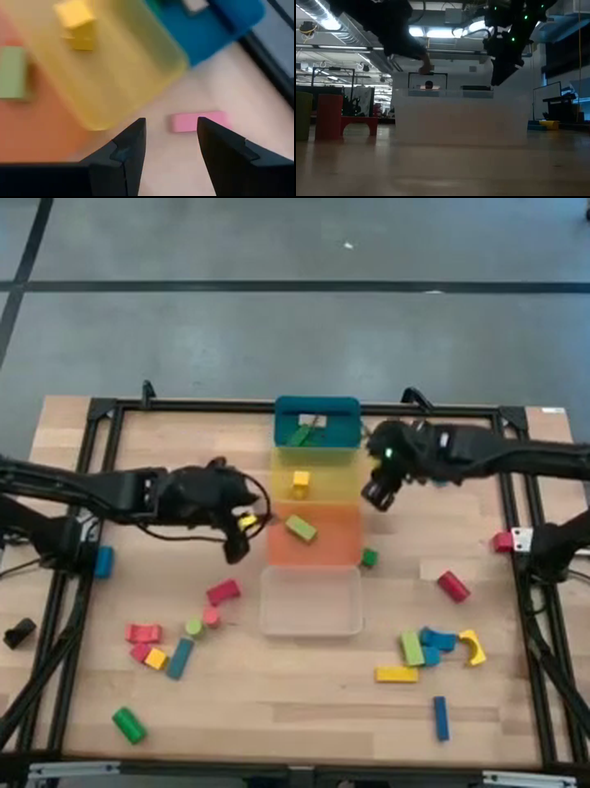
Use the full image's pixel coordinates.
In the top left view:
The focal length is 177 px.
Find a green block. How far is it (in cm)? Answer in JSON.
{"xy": [9, 72], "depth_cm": 19.4}
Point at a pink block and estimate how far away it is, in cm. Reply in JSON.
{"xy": [185, 122], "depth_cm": 23.4}
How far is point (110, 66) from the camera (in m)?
0.244
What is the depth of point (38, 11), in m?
0.242
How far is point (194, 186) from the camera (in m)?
0.233
